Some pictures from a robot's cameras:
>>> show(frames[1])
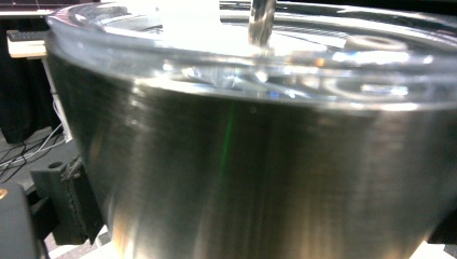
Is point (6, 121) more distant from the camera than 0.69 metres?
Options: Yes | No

Yes

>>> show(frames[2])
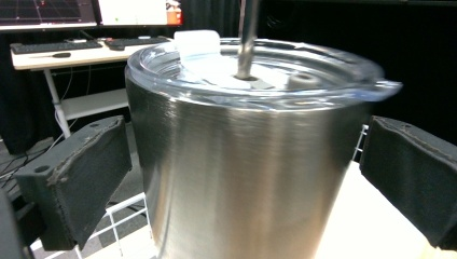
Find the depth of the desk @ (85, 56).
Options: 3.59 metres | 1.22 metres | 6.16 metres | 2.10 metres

1.22 metres

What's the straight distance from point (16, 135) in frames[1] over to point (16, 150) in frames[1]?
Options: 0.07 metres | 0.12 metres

0.12 metres

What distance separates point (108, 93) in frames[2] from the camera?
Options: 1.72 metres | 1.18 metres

1.72 metres

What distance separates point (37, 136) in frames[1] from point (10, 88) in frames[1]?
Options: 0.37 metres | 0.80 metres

0.37 metres

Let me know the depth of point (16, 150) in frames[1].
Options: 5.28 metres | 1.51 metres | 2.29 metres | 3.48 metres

1.51 metres

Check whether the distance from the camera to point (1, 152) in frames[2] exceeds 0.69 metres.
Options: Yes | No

Yes

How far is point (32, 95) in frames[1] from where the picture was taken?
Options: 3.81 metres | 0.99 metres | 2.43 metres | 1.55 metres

1.55 metres

